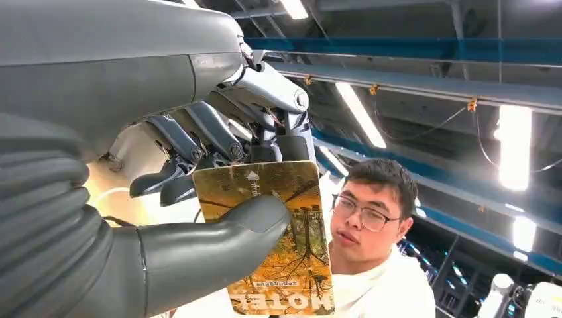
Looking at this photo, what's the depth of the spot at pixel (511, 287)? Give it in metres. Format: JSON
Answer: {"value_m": 1.615}
